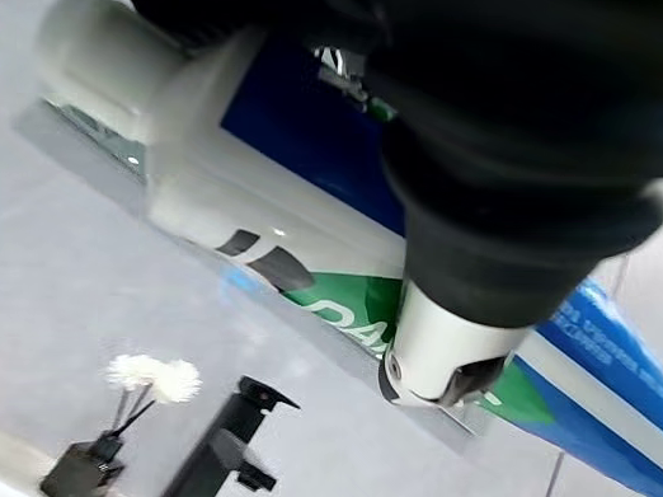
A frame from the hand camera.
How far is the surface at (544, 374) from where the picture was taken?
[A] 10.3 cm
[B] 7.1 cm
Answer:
A
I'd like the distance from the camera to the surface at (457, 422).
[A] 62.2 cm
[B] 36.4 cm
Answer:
A
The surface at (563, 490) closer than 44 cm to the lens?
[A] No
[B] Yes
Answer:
A
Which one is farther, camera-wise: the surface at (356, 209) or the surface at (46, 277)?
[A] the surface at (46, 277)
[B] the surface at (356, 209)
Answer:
A
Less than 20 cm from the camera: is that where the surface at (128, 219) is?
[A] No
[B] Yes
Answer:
A
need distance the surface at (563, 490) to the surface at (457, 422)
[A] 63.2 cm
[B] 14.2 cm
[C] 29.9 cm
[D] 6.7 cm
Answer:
C
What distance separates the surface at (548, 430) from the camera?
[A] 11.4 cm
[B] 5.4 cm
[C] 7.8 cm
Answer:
A
